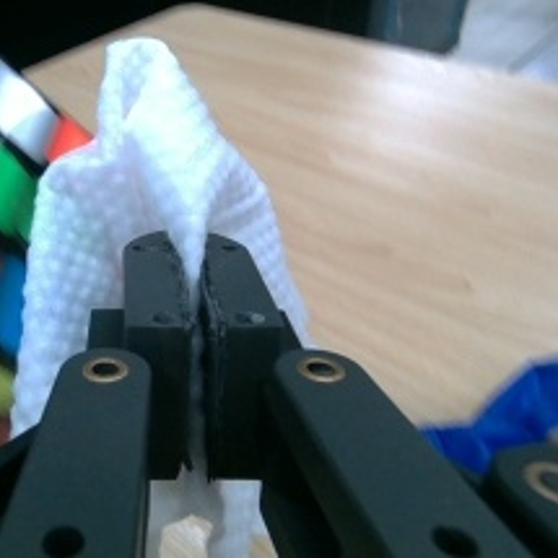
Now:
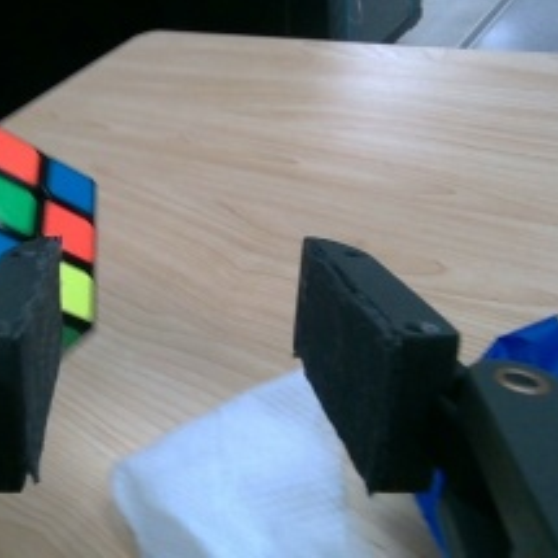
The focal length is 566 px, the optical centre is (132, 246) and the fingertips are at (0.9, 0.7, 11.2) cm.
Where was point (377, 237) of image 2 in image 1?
[406, 247]
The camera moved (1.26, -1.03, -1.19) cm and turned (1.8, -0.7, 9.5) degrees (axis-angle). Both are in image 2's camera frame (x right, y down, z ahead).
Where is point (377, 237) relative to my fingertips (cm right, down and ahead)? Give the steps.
In image 1: (406, 247)
Lens distortion: small
Without the rotation = (406, 247) rotated by (-1.8, 0.7, -9.5) degrees = (412, 219)
Disparity in x = 412 - 377 = 35 px
Pixels from centre = 412 - 132 = 280 px
Depth = (focal length * move right - pixels from centre * move ahead) / disparity = (566 * 1.26 - 280 * (-1.19)) / 35 = (713.16 - (-333.2)) / 35 = 1046.36 / 35 = 29.9 cm
Right of the camera = (x - centre x) * depth / focal length = (377 - 132) * 29.9 / 566 = 12.9 cm
Down from the camera = (y - centre y) * depth / focal length = (237 - 246) * 29.9 / 566 = -0.5 cm
From the fingertips = (right, down, depth) - fingertips = (12.9, -0.5, 29.9) - (0.9, 0.7, 11.2) = (12.0, -1.2, 18.7) cm
Would closing now pinch that exact spot? no
